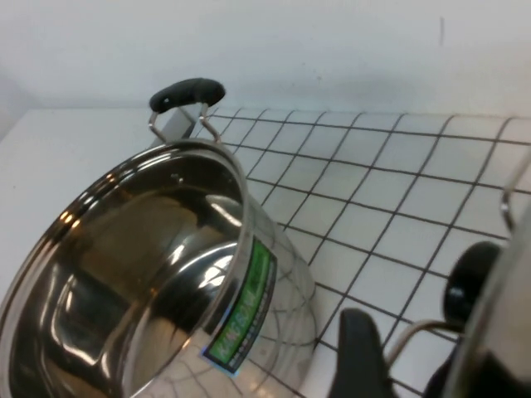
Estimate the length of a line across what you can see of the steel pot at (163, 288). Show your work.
Actual size ≈ 24.1 cm
Edge pixels: (21, 268), (307, 268)
Size in pixels = 307 - 21 = 286 px
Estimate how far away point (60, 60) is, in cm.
86.7
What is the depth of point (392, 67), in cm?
44.3
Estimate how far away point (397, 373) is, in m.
0.336
